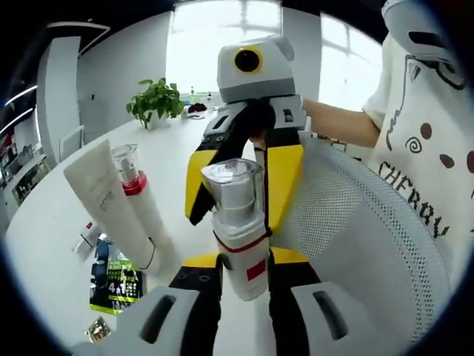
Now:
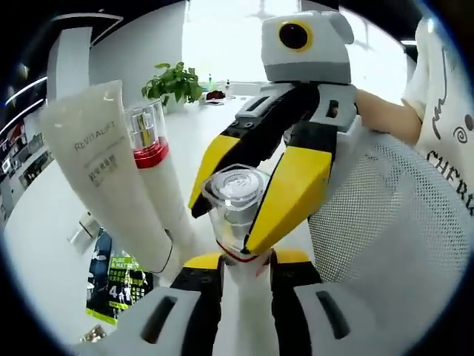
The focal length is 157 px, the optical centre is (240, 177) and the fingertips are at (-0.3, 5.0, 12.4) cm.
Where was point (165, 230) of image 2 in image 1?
[148, 238]
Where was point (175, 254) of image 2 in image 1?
[157, 255]
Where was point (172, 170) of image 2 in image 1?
[150, 194]
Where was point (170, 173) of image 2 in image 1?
[149, 196]
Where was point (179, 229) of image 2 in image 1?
[159, 236]
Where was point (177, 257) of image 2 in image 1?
[158, 258]
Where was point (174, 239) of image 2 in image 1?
[155, 244]
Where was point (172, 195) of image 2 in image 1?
[151, 212]
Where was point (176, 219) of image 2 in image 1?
[156, 229]
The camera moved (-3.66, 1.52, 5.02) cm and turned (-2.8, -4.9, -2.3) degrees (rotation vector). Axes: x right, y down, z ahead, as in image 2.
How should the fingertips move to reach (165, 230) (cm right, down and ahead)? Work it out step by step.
Same point in image 1: (148, 238)
Lens distortion: too large to triangulate
Depth by eye ≈ 14.3 cm
Right of the camera ≈ -7.8 cm
Down from the camera ≈ 5.5 cm
From the fingertips = (right, down, depth) - fingertips = (-7.8, 5.5, 14.3) - (-0.3, 5.0, 12.4) = (-7.5, 0.5, 1.9) cm
Between the fingers? no
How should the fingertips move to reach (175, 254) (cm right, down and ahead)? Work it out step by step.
Same point in image 1: (157, 255)
Lens distortion: too large to triangulate
Depth by eye ≈ 15.3 cm
Right of the camera ≈ -7.4 cm
Down from the camera ≈ 8.8 cm
From the fingertips = (right, down, depth) - fingertips = (-7.4, 8.8, 15.3) - (-0.3, 5.0, 12.4) = (-7.1, 3.8, 2.9) cm
Between the fingers? no
